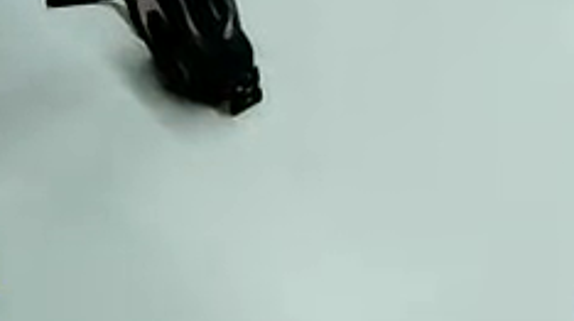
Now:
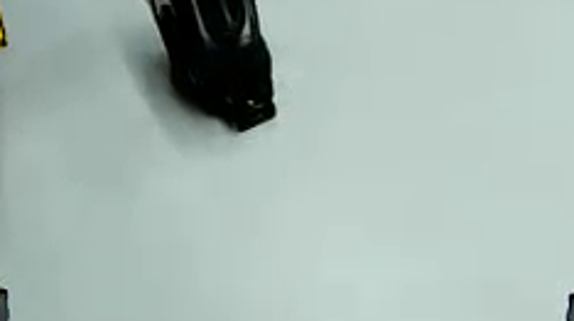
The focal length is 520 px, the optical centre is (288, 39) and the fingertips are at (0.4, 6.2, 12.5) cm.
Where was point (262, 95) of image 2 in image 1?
[249, 81]
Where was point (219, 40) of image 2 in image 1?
[208, 34]
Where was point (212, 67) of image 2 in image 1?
[203, 59]
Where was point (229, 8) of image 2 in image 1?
[215, 5]
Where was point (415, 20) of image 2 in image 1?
[372, 9]
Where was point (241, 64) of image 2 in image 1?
[228, 55]
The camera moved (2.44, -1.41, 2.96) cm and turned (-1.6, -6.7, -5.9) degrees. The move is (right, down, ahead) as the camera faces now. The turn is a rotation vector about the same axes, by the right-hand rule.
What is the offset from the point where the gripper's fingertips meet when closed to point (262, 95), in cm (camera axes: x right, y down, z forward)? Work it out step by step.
Match in image 1: (249, 81)
Lens distortion: small
With the camera's turn undone = (249, 81) rotated by (1.6, 6.7, 5.9) degrees = (306, 65)
Shift in x = 306 - 262 = 44 px
Pixels from centre = 306 - 288 = 18 px
Depth = (focal length * move right - pixels from centre * move ahead) / shift = (520 * 2.44 - 18 * 2.96) / 44 = (1268.8 - 53.28) / 44 = 1215.52 / 44 = 27.6 cm
Right of the camera = (x - centre x) * depth / focal length = (262 - 288) * 27.6 / 520 = -1.4 cm
Down from the camera = (y - centre y) * depth / focal length = (95 - 39) * 27.6 / 520 = 3.0 cm
Offset = (right, down, depth) - fingertips = (-1.4, 3.0, 27.6) - (0.4, 6.2, 12.5) = (-1.8, -3.2, 15.1) cm
Between the fingers? no
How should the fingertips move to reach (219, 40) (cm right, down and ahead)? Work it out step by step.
Match in image 1: (208, 34)
Lens distortion: small
With the camera's turn undone = (208, 34) rotated by (1.6, 6.7, 5.9) degrees = (271, 15)
Shift in x = 271 - 219 = 52 px
Pixels from centre = 271 - 288 = -17 px
Depth = (focal length * move right - pixels from centre * move ahead) / shift = (520 * 2.44 - (-17) * 2.96) / 52 = (1268.8 - (-50.32)) / 52 = 1319.12 / 52 = 25.4 cm
Right of the camera = (x - centre x) * depth / focal length = (219 - 288) * 25.4 / 520 = -3.4 cm
Down from the camera = (y - centre y) * depth / focal length = (40 - 39) * 25.4 / 520 = 0.0 cm
Offset = (right, down, depth) - fingertips = (-3.4, 0.0, 25.4) - (0.4, 6.2, 12.5) = (-3.8, -6.2, 12.9) cm
Between the fingers? no
